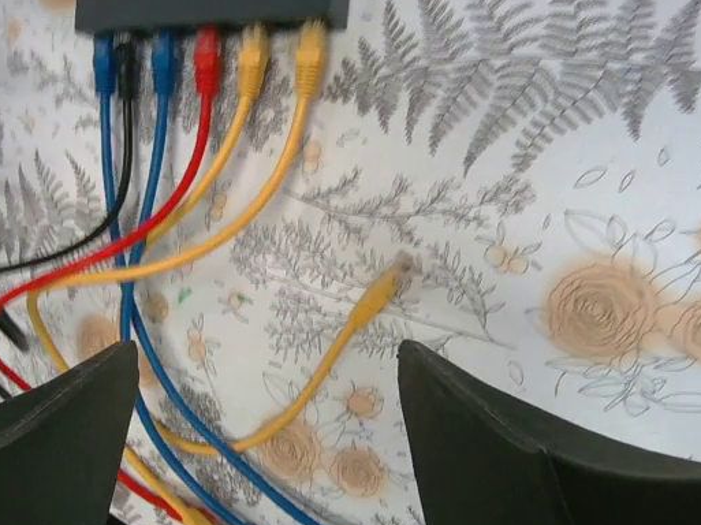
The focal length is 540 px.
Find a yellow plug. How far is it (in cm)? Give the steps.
Location: (387, 285)
Endpoints: (352, 323), (411, 258)
Apparent size = sqrt((411 - 352)^2 + (323 - 258)^2) = 88 px
Real size: about 4.4 cm
Depth = focal length * real size / apparent size = 540 * 4.4 / 88 = 27.0 cm
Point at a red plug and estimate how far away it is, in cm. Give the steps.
Location: (208, 49)
Endpoints: (208, 26), (208, 97)
Apparent size = 97 - 26 = 71 px
Real size: about 3.6 cm
Depth = focal length * real size / apparent size = 540 * 3.6 / 71 = 27.4 cm
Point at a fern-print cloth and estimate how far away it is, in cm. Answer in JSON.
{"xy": [509, 129], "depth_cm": 23.6}
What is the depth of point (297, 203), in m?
0.285
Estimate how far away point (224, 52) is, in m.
0.294
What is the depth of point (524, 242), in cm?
23.8
